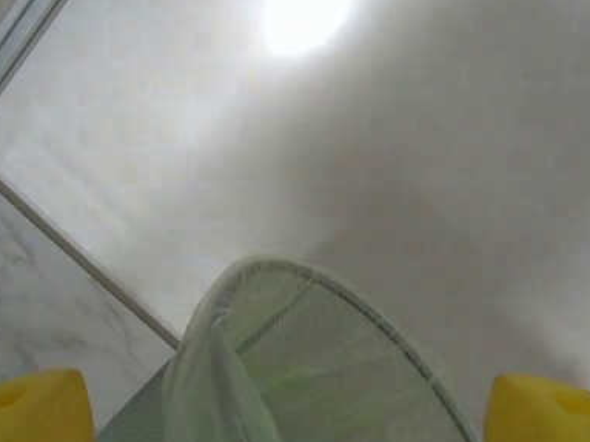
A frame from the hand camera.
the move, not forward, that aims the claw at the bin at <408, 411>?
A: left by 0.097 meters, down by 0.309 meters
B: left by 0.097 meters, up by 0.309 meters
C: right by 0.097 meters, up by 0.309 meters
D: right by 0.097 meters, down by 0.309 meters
D
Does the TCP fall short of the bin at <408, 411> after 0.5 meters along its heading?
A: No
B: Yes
A
